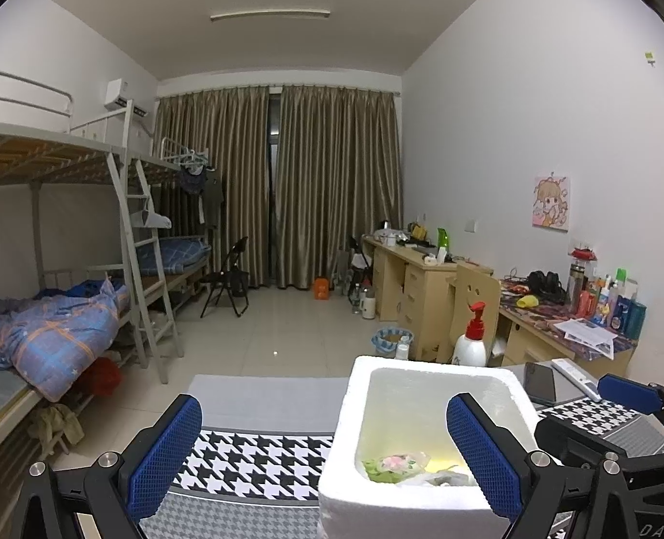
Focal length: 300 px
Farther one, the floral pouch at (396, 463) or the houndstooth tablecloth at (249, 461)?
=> houndstooth tablecloth
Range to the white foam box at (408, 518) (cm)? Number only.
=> 12
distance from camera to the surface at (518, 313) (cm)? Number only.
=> 94
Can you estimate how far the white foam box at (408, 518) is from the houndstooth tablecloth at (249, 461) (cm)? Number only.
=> 26
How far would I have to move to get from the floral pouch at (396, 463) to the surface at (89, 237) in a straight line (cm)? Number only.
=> 301
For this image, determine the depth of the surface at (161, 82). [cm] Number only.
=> 300
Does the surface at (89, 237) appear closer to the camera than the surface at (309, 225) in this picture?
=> Yes.
